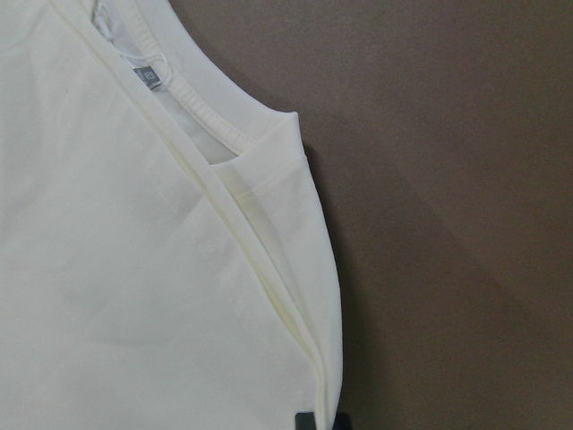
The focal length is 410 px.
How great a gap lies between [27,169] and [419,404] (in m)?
0.254

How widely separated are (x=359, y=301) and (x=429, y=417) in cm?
5.9

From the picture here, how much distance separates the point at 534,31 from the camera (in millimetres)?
187

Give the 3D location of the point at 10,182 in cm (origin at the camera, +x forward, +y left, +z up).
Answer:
(25.4, 17.1, 1.9)

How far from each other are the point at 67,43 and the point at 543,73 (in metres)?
0.258

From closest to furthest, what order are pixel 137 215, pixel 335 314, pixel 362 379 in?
pixel 335 314, pixel 362 379, pixel 137 215

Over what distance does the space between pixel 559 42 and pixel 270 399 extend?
0.209 metres

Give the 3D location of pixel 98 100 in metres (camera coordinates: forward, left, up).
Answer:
(0.241, 0.110, 0.066)

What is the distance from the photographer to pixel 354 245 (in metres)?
0.201

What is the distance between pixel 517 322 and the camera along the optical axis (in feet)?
0.594

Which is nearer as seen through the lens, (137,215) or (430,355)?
(430,355)

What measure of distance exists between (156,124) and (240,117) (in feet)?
0.162

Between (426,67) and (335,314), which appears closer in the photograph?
(335,314)

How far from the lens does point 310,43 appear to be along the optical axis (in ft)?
0.699

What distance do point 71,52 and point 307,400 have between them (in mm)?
235

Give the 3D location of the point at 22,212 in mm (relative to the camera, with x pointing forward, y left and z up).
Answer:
(251, 161, 1)

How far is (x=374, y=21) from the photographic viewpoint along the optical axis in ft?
0.675

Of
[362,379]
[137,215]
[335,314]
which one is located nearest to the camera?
[335,314]

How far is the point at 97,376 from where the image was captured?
0.760ft

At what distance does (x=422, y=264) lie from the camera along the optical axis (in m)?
0.192

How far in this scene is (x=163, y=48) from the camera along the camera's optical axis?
0.758ft

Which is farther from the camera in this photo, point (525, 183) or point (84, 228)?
point (84, 228)

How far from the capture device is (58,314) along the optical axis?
24.1cm
